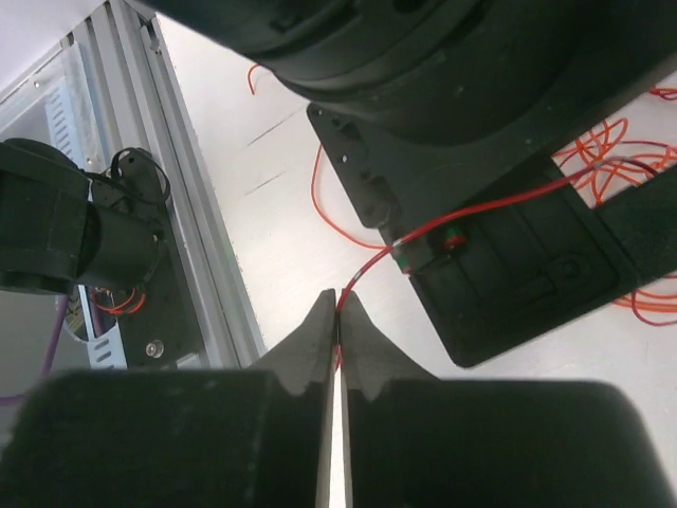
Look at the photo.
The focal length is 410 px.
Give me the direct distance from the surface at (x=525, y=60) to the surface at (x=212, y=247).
29.7 centimetres
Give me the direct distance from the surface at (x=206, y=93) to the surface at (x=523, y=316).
35.7 centimetres
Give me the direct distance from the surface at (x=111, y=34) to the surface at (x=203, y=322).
34.9 centimetres
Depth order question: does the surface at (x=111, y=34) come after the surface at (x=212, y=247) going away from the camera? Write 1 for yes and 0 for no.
1
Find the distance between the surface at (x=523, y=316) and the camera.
10.7 centimetres
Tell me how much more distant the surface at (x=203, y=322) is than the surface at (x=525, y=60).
24.6 centimetres
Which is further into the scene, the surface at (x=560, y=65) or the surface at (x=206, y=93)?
the surface at (x=206, y=93)
